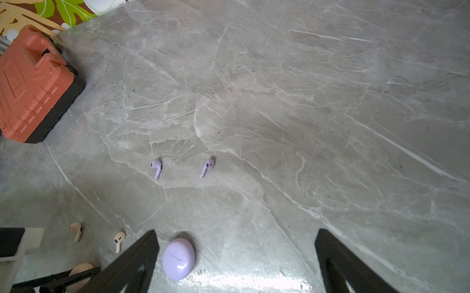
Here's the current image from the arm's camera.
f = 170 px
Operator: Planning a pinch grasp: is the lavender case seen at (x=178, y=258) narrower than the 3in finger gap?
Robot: Yes
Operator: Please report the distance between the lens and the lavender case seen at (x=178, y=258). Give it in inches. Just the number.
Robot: 9.1
